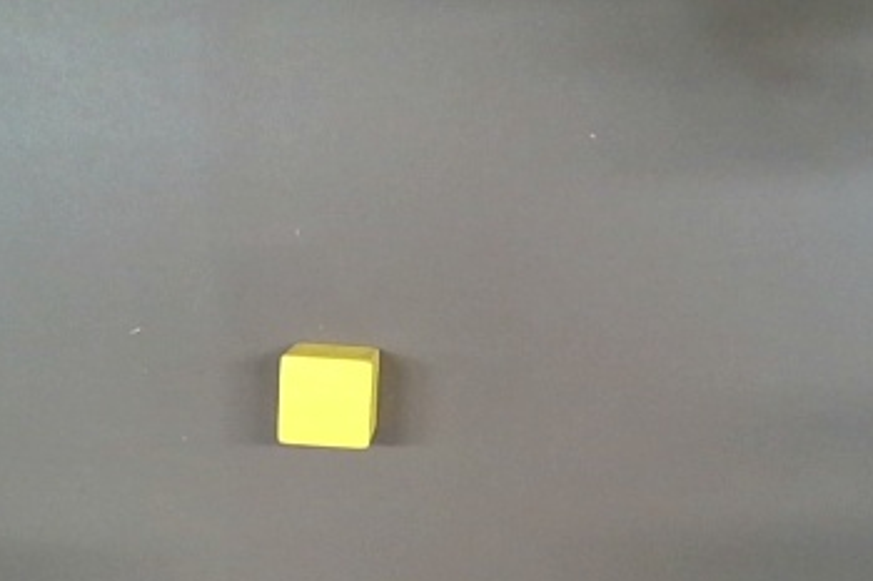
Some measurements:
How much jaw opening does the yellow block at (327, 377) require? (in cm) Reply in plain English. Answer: Just about 5.2 cm.
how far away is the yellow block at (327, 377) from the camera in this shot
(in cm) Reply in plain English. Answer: Its depth is about 51.6 cm.
